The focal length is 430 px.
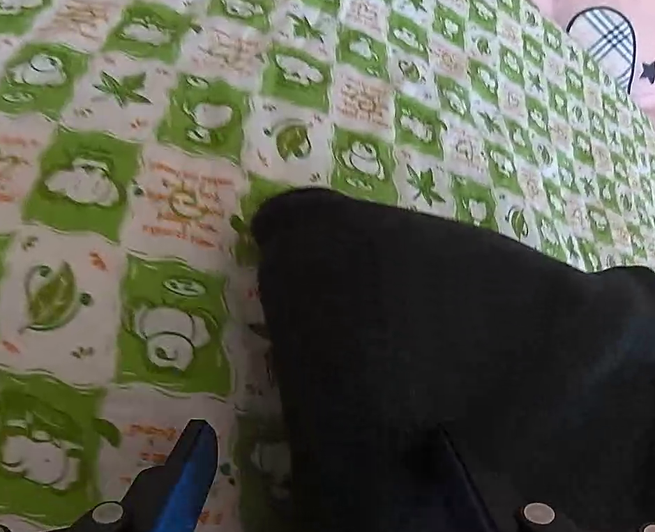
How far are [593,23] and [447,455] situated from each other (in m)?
0.59

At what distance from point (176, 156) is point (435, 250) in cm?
10.3

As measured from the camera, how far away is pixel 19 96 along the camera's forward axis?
0.13 metres

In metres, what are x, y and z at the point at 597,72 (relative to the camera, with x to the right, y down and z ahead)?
(0.346, -0.263, 0.440)

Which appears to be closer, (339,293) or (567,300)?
(339,293)

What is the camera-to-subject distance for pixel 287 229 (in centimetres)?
14.2

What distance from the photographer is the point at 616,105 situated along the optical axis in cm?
45.3

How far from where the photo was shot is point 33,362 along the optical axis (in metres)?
0.10

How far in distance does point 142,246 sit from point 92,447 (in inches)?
2.67

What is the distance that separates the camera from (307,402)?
11.5 centimetres

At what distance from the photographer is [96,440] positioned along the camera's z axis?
0.339 ft

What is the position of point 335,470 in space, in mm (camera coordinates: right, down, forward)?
(2, 54, 105)

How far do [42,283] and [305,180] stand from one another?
11.4 centimetres

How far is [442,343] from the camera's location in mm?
126

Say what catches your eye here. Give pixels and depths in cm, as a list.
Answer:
- black pants (437,377): 12.1 cm

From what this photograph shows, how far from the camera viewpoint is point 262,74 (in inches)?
7.69

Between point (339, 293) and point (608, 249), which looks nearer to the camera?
point (339, 293)

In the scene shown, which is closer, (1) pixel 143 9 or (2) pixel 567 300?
(2) pixel 567 300
